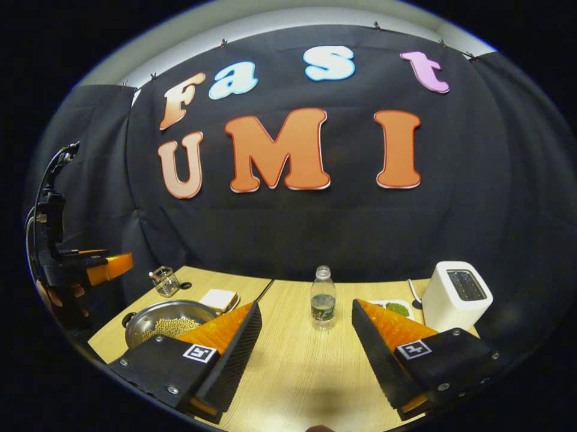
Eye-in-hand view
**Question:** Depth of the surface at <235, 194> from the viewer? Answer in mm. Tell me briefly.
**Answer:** In camera coordinates, the surface at <235, 194> has a depth of 679 mm.

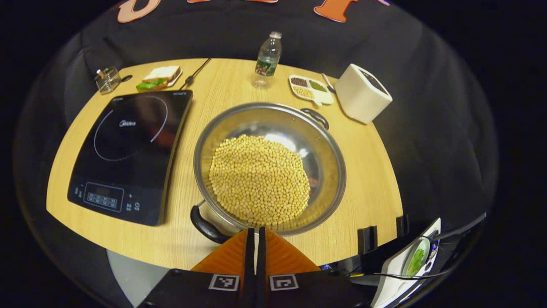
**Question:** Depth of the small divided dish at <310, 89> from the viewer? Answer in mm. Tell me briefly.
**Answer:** In camera coordinates, the small divided dish at <310, 89> has a depth of 442 mm.

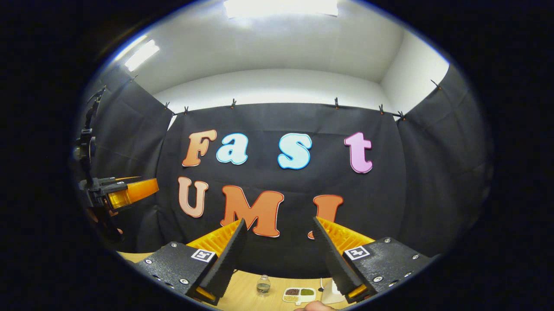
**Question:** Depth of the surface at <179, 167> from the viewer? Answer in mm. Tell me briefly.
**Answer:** In camera coordinates, the surface at <179, 167> has a depth of 828 mm.

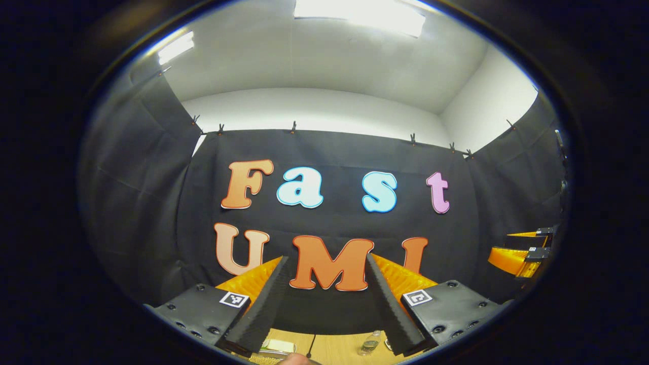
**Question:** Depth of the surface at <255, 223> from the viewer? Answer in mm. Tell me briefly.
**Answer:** In camera coordinates, the surface at <255, 223> has a depth of 655 mm.

